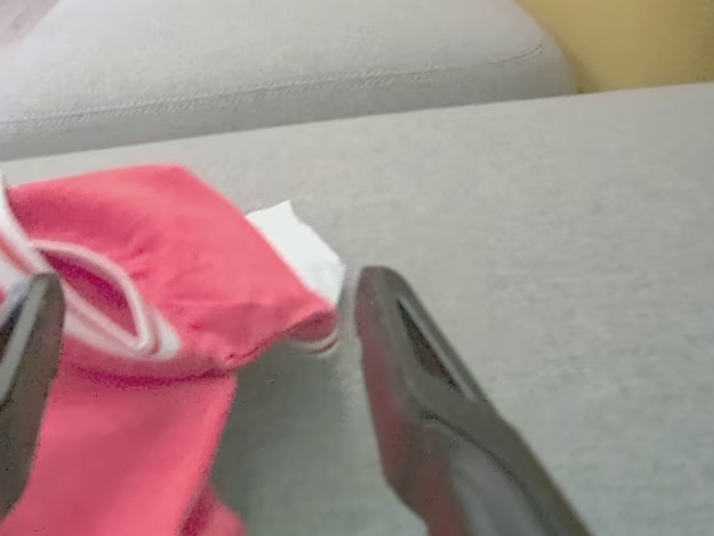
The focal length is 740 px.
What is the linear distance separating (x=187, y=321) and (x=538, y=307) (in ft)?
0.426

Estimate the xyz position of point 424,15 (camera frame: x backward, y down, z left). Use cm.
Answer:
(-67.3, -22.5, -5.9)

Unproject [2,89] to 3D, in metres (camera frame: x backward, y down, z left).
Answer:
(-0.626, -0.166, 0.324)

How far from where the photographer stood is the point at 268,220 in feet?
0.965

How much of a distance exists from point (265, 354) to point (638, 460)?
10.9cm

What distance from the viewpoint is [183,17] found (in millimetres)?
699

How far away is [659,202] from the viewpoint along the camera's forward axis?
32.4cm

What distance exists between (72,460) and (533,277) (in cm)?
18.1

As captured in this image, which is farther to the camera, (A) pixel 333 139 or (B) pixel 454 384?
(A) pixel 333 139

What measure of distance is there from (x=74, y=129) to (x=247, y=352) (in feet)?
1.557

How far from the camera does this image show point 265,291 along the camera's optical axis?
19.7 cm

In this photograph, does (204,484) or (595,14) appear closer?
(204,484)

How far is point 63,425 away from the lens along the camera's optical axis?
0.155 metres

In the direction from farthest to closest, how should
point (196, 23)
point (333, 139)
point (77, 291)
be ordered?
point (196, 23)
point (333, 139)
point (77, 291)

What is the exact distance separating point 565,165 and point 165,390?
24.6 cm

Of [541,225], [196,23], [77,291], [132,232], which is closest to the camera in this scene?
[77,291]

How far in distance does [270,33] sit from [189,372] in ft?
1.764

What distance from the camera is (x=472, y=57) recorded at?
2.064 feet

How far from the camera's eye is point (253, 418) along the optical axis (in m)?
0.222

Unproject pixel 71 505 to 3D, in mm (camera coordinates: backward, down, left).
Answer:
(-148, 50, 59)

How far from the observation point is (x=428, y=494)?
85 mm

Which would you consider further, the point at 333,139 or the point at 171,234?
the point at 333,139

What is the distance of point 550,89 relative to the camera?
64.9 centimetres
